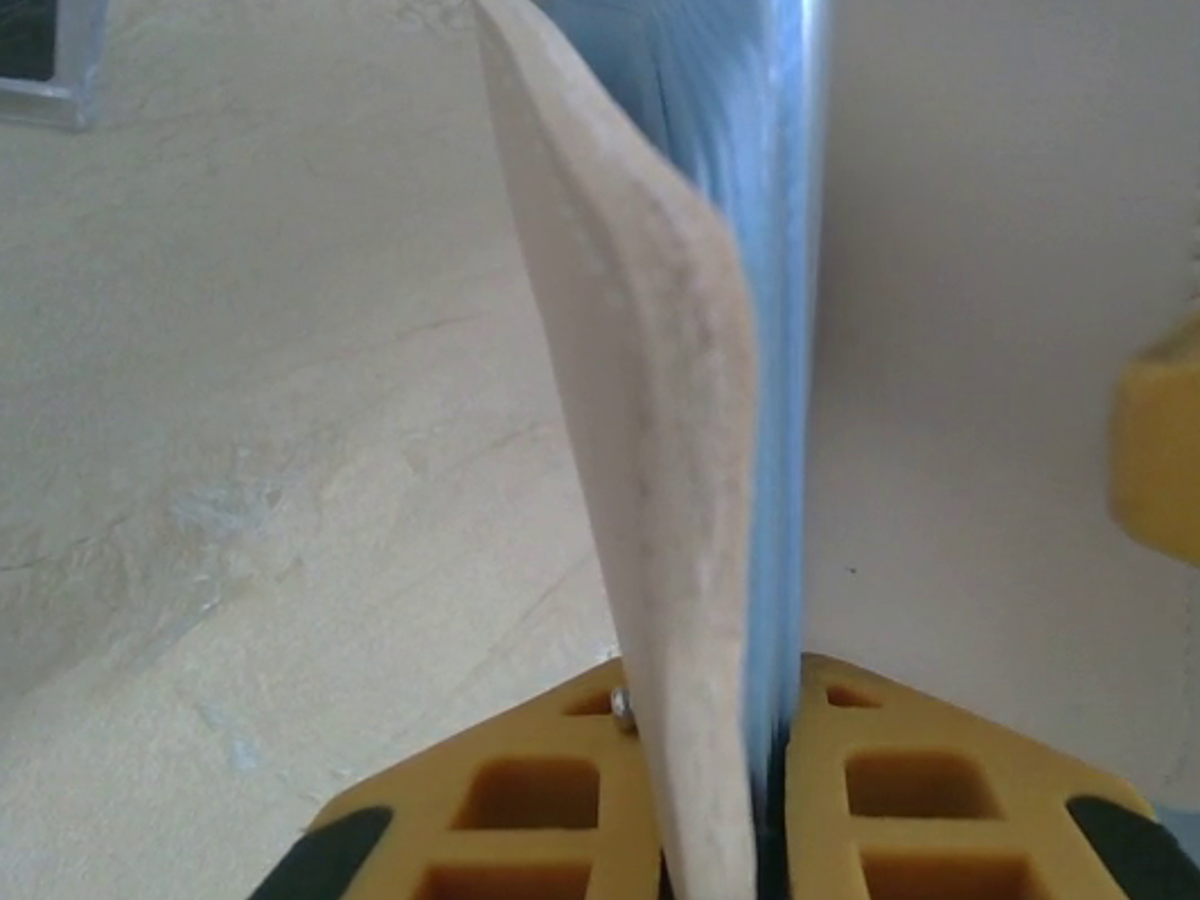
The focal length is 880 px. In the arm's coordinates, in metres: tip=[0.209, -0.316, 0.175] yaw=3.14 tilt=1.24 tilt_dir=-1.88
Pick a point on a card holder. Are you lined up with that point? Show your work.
Card holder: at (1016, 246)
Spot straight below the gripper: (720, 696)
Error right in the picture ≈ 0.003 m
Error up in the picture ≈ 0.036 m
Picture right, in the arm's axes = (cos(yaw), sin(yaw)) = (cos(3.14), sin(3.14)) = (-1.000, 0.002)
Picture up, in the arm's axes = (-sin(yaw), cos(yaw)) = (-0.002, -1.000)
Move = error right × picture right + error up × picture up = 0.003 × (-1.000, 0.002) + 0.036 × (-0.002, -1.000) = (-0.003, -0.036) m
Goal = tip + move = (0.209, -0.316) + (-0.003, -0.036) = (0.206, -0.352) m
Distance to move = √((-0.003)² + (-0.036)²) = 0.036 m
Lined up (within 0.02 m)? 0.036 ≥ 0.02, so no
